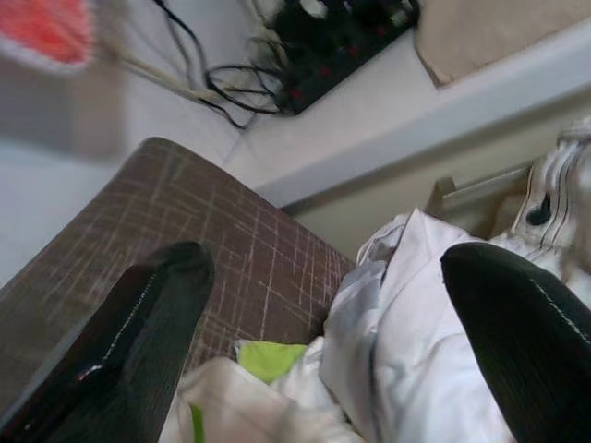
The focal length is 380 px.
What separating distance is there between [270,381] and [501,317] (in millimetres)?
197

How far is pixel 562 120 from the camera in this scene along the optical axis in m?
0.30

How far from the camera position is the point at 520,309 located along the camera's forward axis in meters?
0.07

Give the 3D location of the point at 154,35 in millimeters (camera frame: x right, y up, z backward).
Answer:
(-173, 229, -447)

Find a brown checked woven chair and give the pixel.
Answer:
(232,249)

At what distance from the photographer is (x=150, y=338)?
66 millimetres

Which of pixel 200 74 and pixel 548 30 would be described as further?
pixel 200 74

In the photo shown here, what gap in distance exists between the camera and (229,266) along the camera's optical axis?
31.6 cm

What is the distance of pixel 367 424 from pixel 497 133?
0.26 meters

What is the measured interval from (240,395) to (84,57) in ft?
0.84

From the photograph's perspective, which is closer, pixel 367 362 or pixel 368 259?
pixel 367 362

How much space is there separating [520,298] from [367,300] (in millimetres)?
175

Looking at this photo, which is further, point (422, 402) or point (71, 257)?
point (71, 257)

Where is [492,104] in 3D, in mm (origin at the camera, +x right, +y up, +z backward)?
(159, 98, -303)

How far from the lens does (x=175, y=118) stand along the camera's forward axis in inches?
17.30

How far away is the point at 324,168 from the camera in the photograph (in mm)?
371

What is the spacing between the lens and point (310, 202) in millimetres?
404

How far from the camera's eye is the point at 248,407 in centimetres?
22.1
